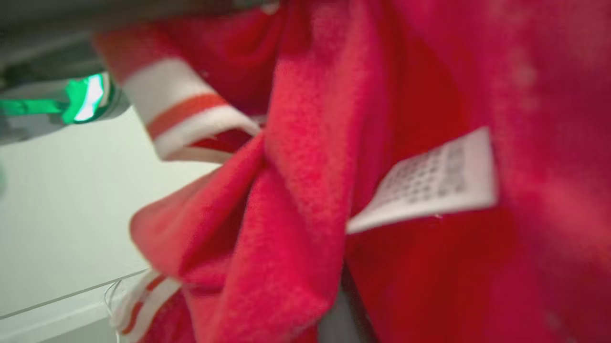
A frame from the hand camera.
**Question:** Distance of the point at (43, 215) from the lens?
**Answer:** 41.5 cm

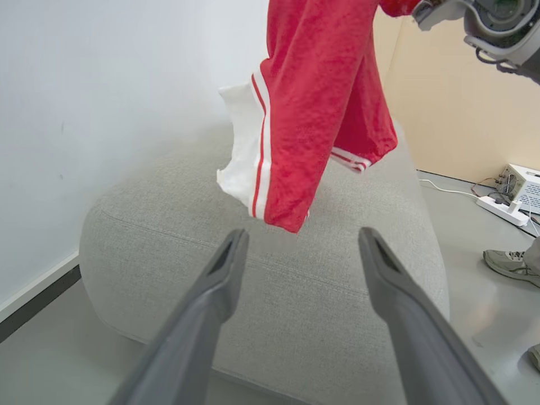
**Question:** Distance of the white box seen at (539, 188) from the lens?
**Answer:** 113.6 cm

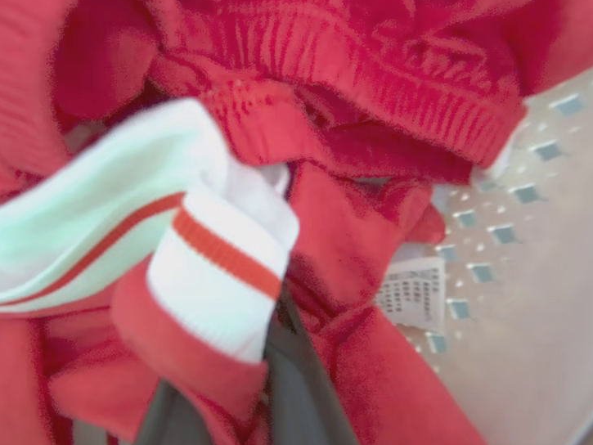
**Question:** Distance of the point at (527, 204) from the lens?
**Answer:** 11.1 cm

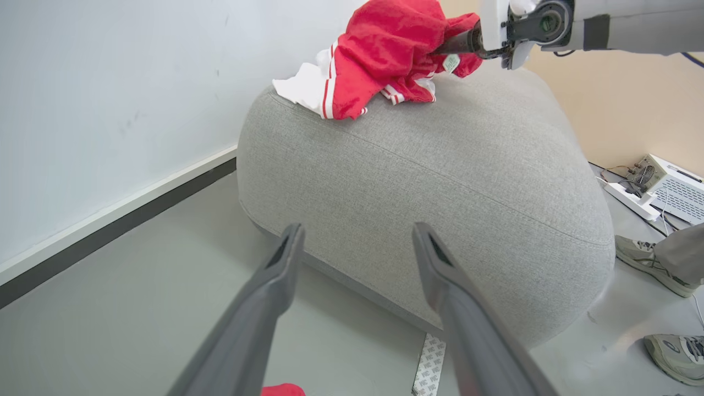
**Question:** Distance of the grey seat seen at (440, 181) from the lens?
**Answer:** 32.2 cm

